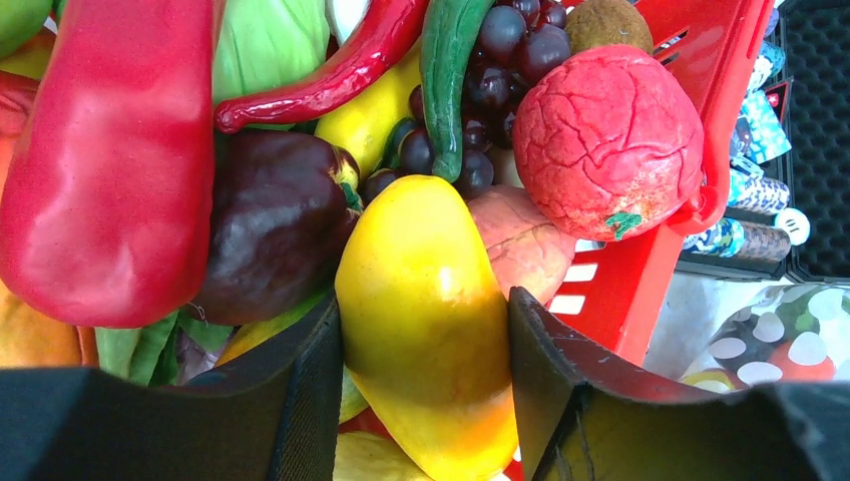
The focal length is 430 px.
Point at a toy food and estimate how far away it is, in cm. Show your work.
Pixel: (529, 248)
Endpoints: (504, 186), (552, 296)
Span in pixels = sqrt((552 - 504)^2 + (296 - 186)^2) = 120 px
Actual span ≈ 5.1 cm
Depth = focal length * actual span / span in pixels = 430 * 5.1 / 120 = 18.3 cm
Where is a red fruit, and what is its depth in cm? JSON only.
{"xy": [606, 124], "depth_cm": 13.5}
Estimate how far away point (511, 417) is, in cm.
13.8
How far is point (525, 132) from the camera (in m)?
0.159
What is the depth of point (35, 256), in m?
0.102
